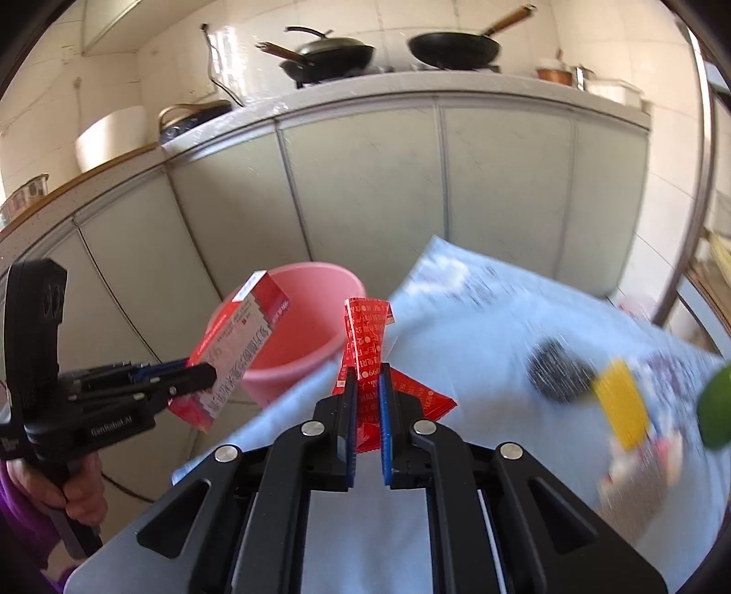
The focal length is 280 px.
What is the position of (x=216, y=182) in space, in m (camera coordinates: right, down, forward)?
(-0.424, -0.339, 0.663)

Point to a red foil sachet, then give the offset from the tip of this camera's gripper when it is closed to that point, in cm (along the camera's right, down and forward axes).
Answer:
[366,343], offset (-0.1, -1.7, 0.2)

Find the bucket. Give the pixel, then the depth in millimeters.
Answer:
(297,329), 487 millimeters

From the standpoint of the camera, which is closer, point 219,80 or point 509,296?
point 509,296

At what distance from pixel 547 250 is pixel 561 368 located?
73.5 cm

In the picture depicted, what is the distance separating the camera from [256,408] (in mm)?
791

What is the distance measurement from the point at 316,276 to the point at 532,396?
0.344m

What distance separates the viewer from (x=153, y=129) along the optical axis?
2.128 feet

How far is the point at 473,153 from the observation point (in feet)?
1.967

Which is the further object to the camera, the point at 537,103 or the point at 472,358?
the point at 537,103

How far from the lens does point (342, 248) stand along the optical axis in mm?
796

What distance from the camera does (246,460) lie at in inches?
2.56

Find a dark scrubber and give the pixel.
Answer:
(555,370)

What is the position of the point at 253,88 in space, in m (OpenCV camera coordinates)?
(-0.508, -0.961, 0.919)

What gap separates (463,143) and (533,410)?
2.052 ft

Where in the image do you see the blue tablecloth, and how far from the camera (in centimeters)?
(480,329), 28.8 centimeters

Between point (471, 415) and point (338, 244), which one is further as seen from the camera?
point (338, 244)

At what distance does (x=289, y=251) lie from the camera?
80.7 cm

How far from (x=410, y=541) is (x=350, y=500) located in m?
0.057

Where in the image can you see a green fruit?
(717,407)

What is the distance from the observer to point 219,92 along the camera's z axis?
89.6 cm

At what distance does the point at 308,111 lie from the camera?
55.4cm
